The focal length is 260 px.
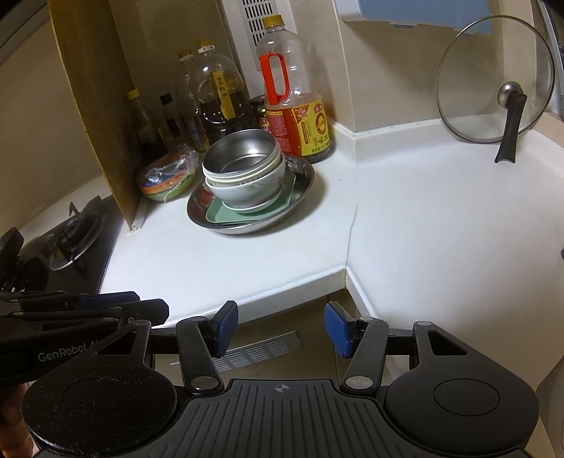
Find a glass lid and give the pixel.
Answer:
(494, 80)

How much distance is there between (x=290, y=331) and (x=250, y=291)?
0.459 feet

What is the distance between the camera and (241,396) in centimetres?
5.3

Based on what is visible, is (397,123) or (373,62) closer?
(373,62)

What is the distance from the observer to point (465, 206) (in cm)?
32.7

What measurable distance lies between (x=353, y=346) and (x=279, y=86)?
44.7cm

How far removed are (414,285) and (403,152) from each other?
0.316 m

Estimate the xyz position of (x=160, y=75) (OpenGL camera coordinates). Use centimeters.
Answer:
(-32.4, 45.4, -55.1)

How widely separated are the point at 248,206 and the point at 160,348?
31.9cm

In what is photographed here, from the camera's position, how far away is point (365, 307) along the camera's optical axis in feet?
0.859

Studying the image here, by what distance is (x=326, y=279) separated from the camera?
1.005 ft

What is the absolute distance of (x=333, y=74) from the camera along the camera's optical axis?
0.403 meters

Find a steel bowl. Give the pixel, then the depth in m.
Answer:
(241,154), 0.405 m

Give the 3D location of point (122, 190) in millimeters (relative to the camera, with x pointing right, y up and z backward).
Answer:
(-320, 108, -455)

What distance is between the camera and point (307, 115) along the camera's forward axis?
0.431 m

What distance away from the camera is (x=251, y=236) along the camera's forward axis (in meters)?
0.381

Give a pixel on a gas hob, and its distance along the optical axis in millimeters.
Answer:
(67, 235), 472 millimeters

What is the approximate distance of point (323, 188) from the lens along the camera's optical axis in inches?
17.01

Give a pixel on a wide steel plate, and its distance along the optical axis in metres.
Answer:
(303, 179), 0.414 metres

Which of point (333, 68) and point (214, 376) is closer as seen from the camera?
point (214, 376)

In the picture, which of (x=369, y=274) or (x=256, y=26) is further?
(x=256, y=26)

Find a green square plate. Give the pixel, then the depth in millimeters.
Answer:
(226, 214), 433 millimeters
